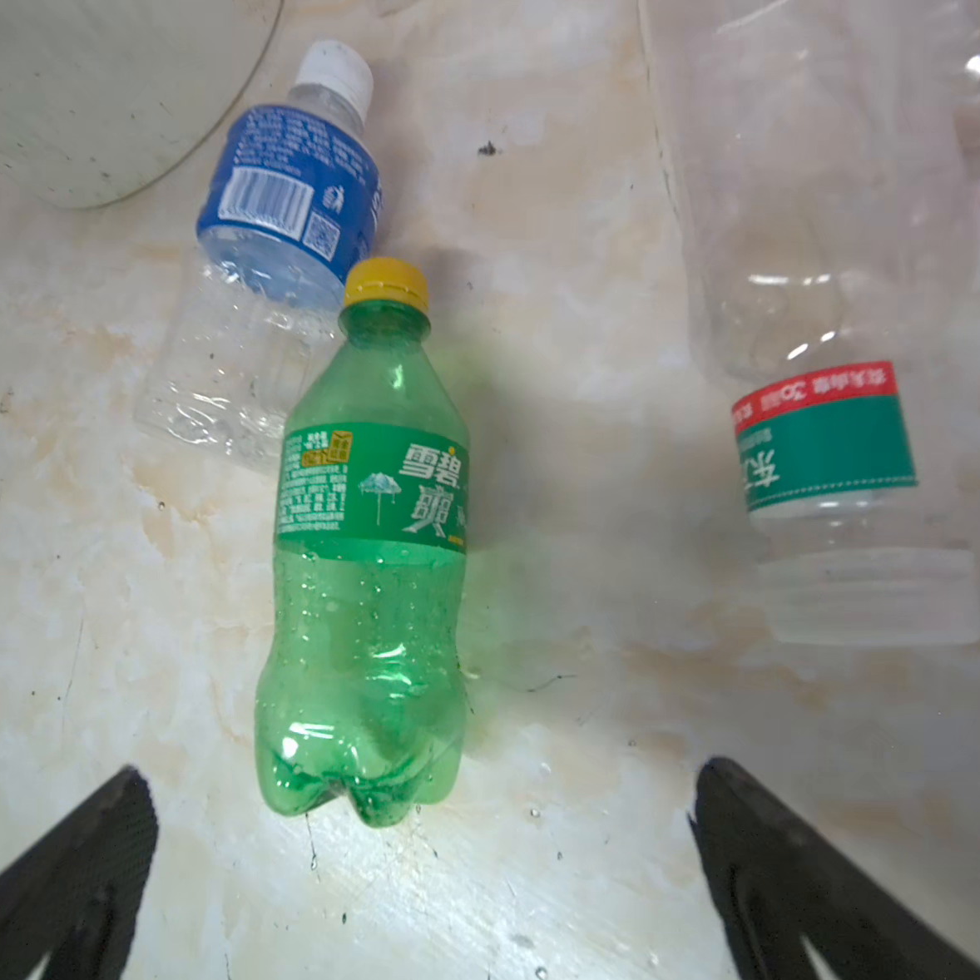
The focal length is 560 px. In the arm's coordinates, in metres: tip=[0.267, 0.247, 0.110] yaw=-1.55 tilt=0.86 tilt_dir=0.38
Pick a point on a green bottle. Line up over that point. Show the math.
Green bottle: pixel (373, 553)
Going straight down, the gripper lands at: (531, 734)
Offset right in the picture ≈ -0.027 m
Offset up in the picture ≈ 0.047 m
Picture right, in the arm's axes = (cos(yaw), sin(yaw)) = (cos(-1.55), sin(-1.55)) = (0.021, -1.000)
Picture up, in the arm's axes = (-sin(yaw), cos(yaw)) = (1.000, 0.021)
Move = offset right × picture right + offset up × picture up = -0.027 × (0.021, -1.000) + 0.047 × (1.000, 0.021) = (0.046, 0.028) m
New position = tip + move = (0.267, 0.247) + (0.046, 0.028) = (0.313, 0.275) m
Distance to move = √(0.046² + 0.028²) = 0.054 m
Lined up already (within 0.02 m)? 0.054 ≥ 0.02, so no
